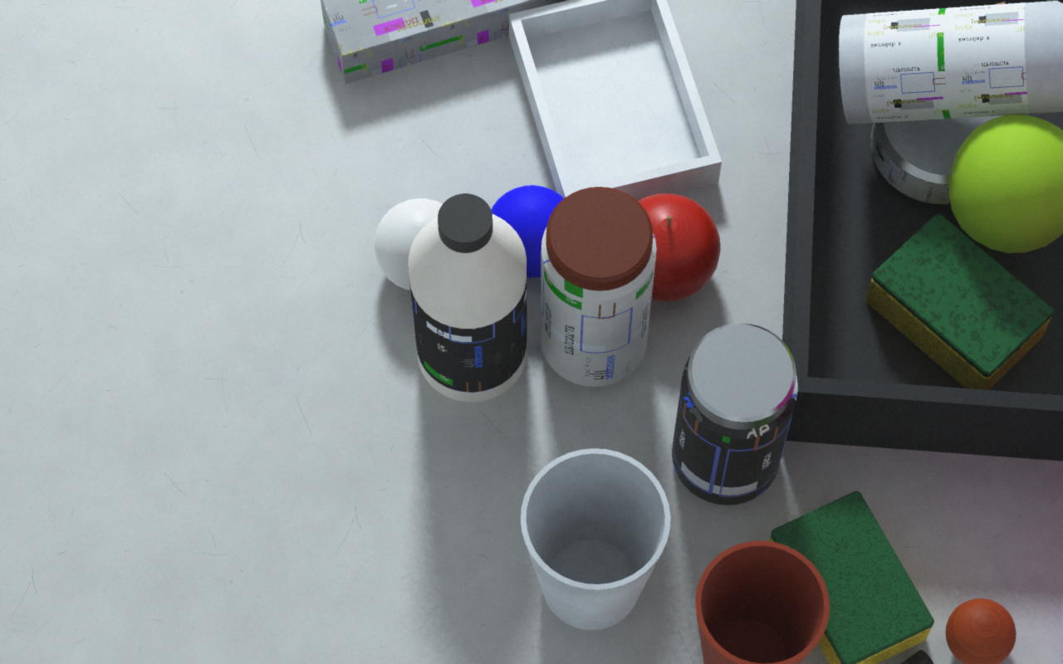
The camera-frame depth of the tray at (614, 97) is 1.6 m.
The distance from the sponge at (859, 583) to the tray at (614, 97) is 0.4 m.
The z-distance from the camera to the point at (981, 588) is 1.4 m.
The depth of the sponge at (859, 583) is 1.4 m.
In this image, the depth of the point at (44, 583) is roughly 1.4 m.
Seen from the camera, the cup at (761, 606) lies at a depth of 1.4 m.
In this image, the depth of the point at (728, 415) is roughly 1.3 m.
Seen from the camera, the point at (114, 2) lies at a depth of 1.6 m.
